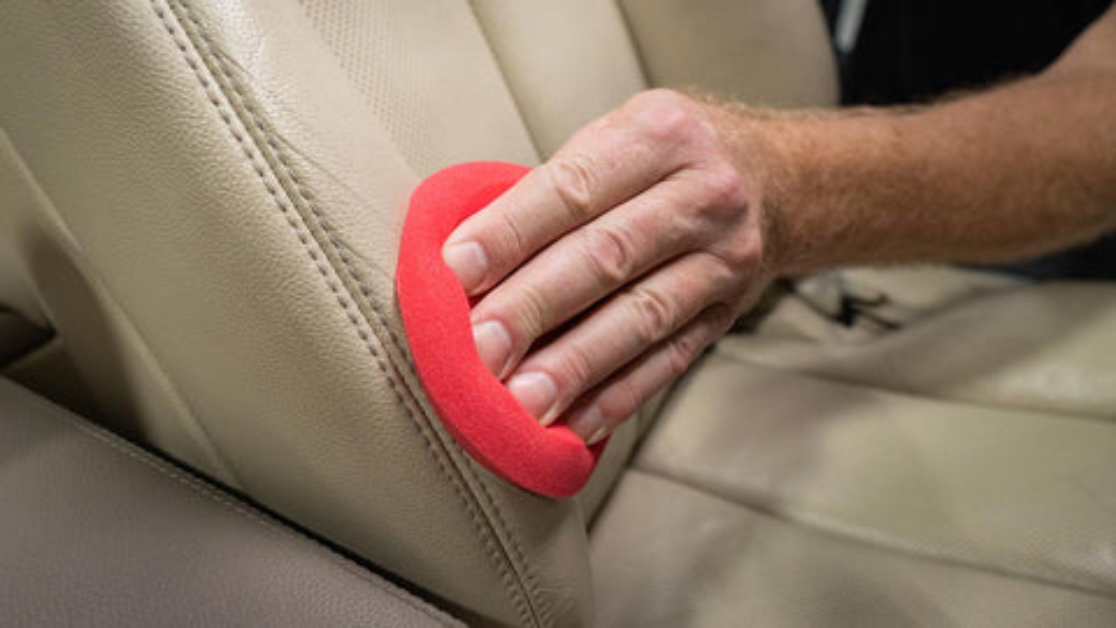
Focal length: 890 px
Pixel 159,82 to the red sponge at 459,352, how far? Give it in inches. 5.1 inches
Now find how far pixel 526,284 is from pixel 140,510. Give it in inches. 7.3 inches
Depth reading at the red sponge? Give it in inches. 12.2 inches
So which is further, pixel 159,82 or pixel 526,284? pixel 526,284
What's the distance from my viewpoint to pixel 335,138? Give it in inches. 12.2 inches
Say the depth of pixel 140,510. Give it in inches. 14.4 inches
